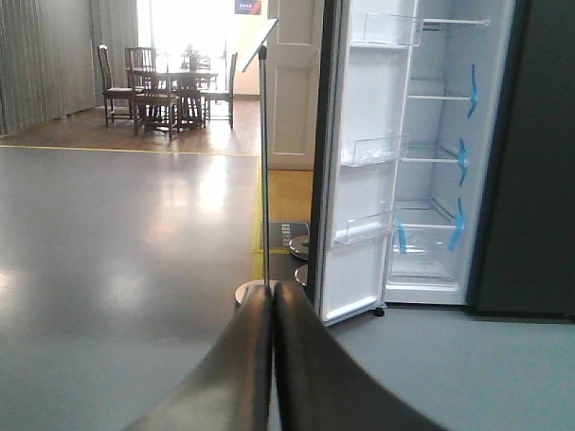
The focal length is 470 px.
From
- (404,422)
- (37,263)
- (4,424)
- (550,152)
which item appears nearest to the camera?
(404,422)

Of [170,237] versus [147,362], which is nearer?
[147,362]

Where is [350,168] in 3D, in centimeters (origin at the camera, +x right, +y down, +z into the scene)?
(21.2, -15.8, 156.8)

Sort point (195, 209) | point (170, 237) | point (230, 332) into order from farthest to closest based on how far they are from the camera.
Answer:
point (195, 209)
point (170, 237)
point (230, 332)

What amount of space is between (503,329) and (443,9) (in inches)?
53.96

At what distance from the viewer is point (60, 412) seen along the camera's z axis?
134.9 centimetres

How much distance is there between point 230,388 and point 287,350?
0.055 feet

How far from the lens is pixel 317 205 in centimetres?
156.7

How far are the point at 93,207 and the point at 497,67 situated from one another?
2504 millimetres

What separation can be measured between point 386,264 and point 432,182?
0.645 meters

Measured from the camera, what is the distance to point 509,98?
5.520 ft

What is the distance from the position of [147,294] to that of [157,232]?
732 mm

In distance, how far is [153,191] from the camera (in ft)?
11.387

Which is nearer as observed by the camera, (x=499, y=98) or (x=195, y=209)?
(x=499, y=98)

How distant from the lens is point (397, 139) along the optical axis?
1632mm

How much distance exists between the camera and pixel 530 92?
1.654 metres

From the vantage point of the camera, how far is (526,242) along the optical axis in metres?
1.836

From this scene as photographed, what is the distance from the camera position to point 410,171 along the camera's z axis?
228.3 centimetres

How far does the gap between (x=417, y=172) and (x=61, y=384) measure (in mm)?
1720

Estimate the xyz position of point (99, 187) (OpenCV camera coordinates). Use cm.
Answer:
(-142.7, -21.6, 353.4)

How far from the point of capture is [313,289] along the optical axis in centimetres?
166.2

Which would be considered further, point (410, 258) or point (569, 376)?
point (410, 258)

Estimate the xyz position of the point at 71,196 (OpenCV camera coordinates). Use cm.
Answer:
(-153.2, -13.5, 329.5)
